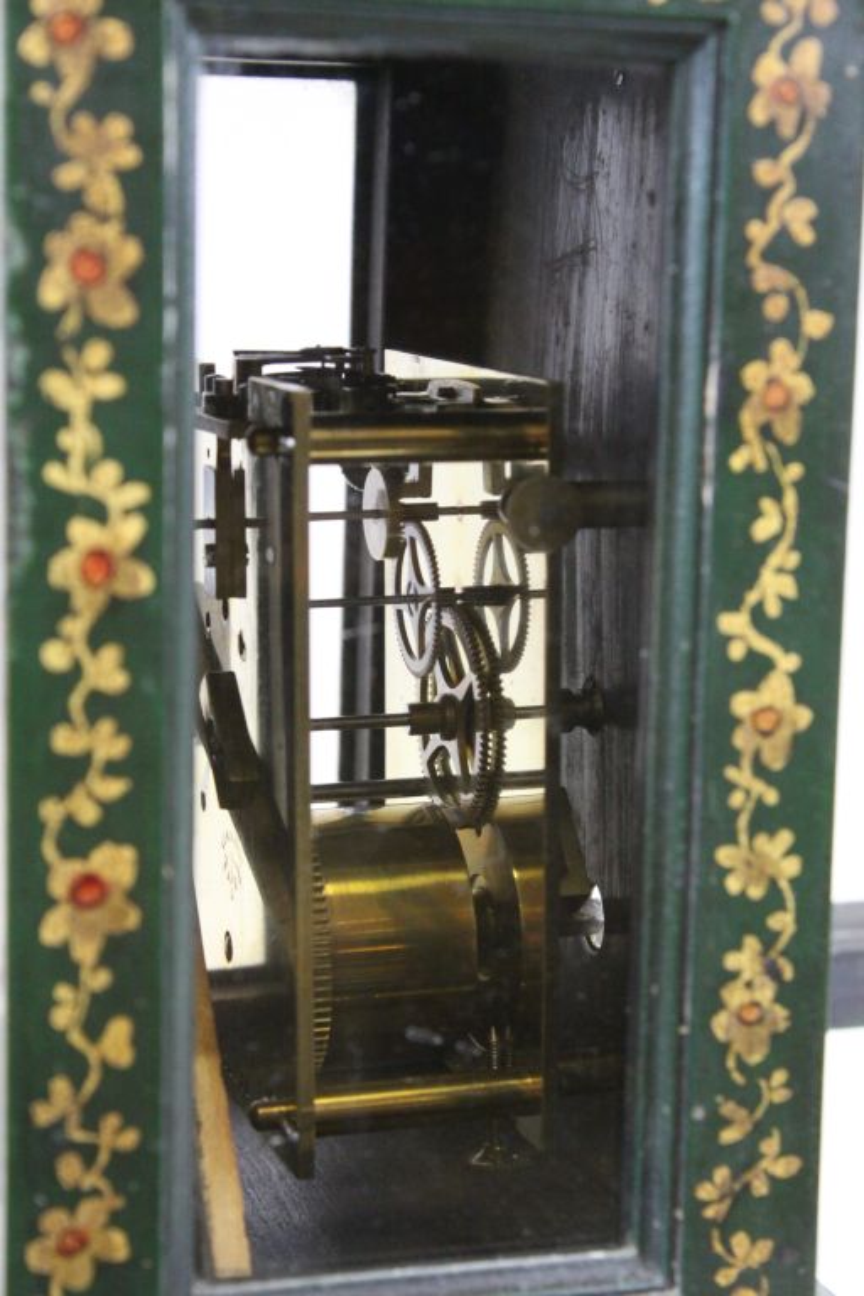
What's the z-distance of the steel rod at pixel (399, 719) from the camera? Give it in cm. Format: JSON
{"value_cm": 55.7}
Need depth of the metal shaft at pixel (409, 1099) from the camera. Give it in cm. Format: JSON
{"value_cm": 52.1}
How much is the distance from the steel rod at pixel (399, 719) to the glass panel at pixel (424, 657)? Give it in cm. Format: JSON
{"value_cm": 1.4}
